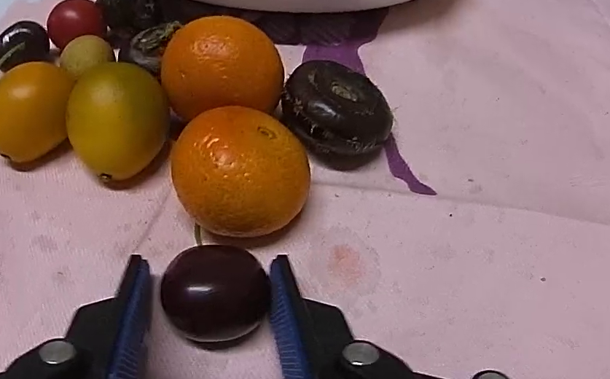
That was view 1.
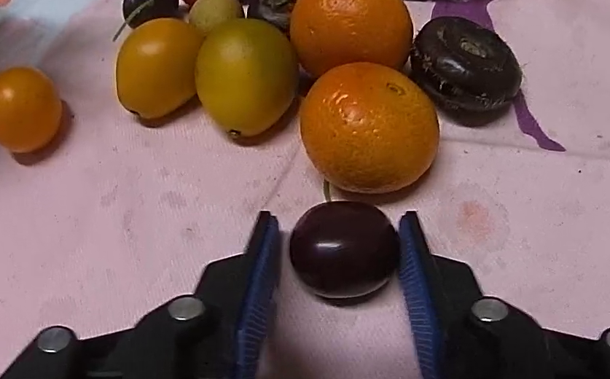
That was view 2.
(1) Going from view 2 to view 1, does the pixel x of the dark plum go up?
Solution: No
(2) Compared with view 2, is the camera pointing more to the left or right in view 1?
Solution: Right
